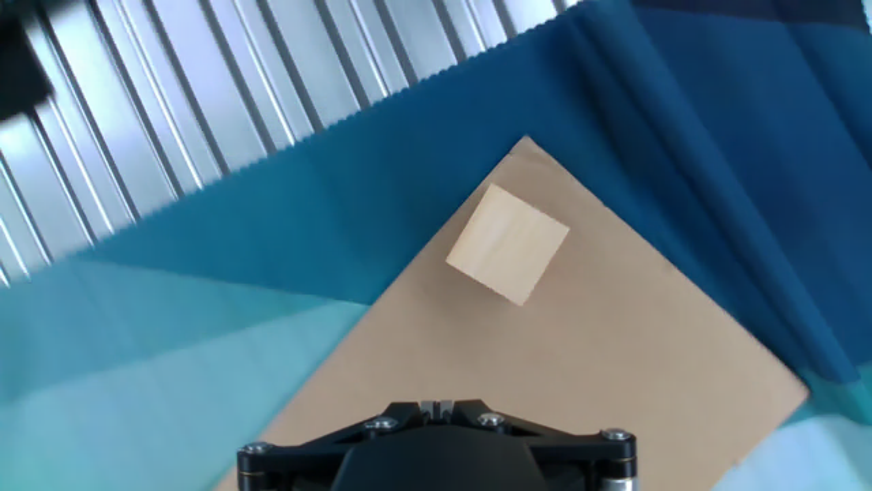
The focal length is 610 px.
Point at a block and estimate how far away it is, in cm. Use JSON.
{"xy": [510, 240], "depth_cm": 40.2}
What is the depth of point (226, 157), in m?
0.473
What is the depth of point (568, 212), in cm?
45.8
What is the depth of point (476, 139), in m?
0.461
